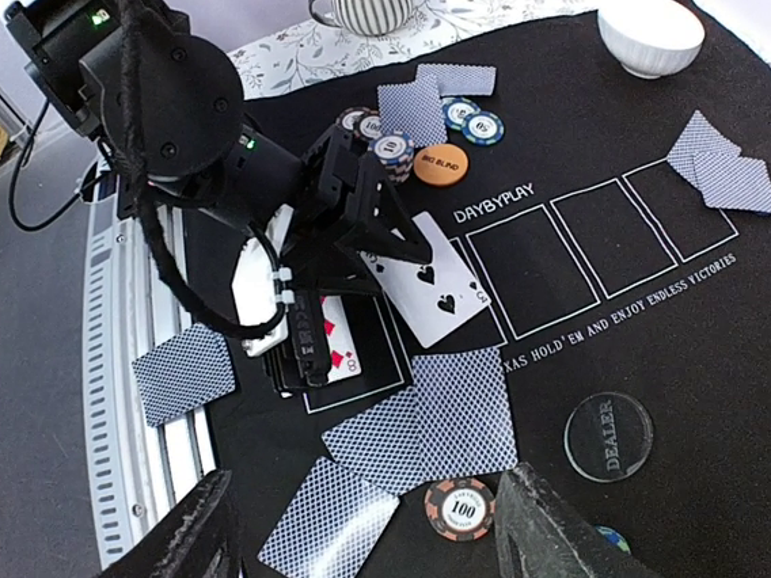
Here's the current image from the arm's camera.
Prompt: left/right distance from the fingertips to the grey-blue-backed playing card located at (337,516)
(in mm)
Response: 17mm left

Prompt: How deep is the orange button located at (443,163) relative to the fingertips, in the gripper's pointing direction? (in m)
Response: 0.331m

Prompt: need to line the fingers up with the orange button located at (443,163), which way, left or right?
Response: right

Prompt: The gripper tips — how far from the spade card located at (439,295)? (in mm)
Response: 249mm

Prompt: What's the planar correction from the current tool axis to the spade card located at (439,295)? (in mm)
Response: 56mm right and 82mm down

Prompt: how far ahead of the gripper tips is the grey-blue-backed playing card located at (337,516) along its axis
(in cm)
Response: 10.8cm

